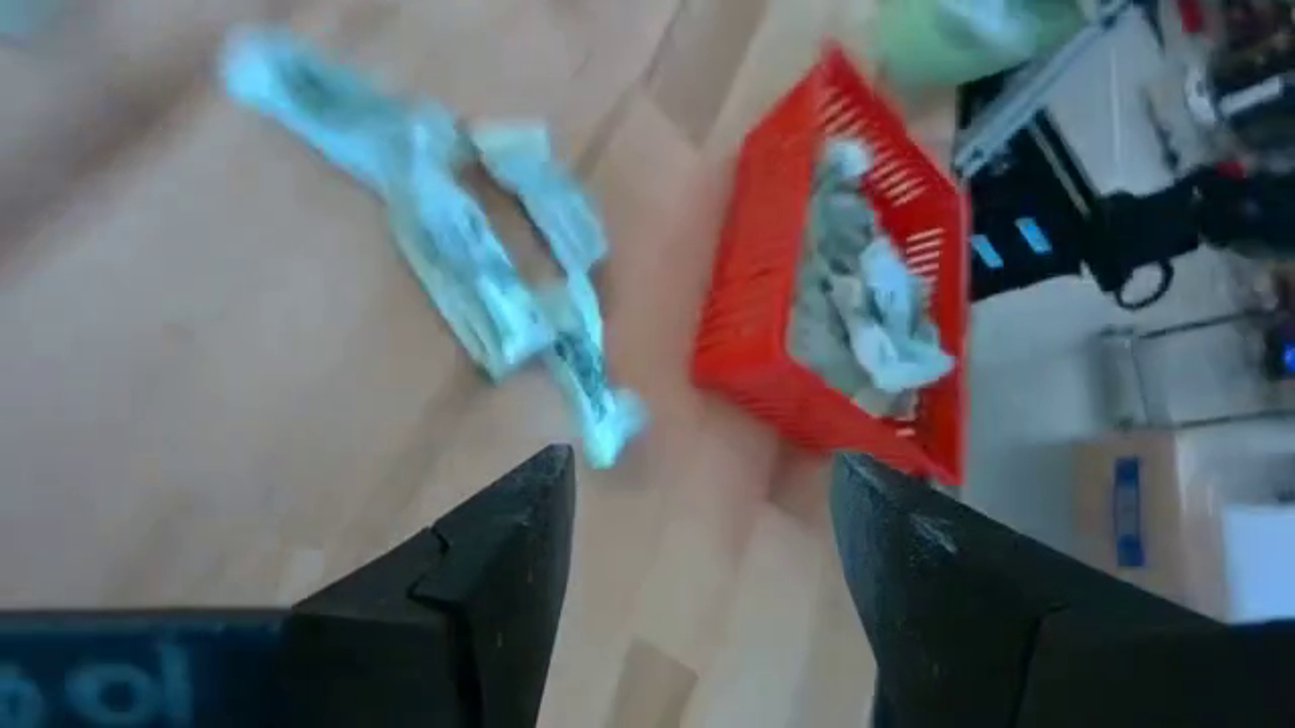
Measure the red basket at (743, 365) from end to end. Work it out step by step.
Physical size ≈ 15.2 cm
Endpoints: (819, 450), (897, 115)
Apparent size = sqrt((897 - 819)^2 + (450 - 115)^2) = 344 px
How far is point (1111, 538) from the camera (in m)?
2.678
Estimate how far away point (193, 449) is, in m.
0.146
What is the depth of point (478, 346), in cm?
19.3
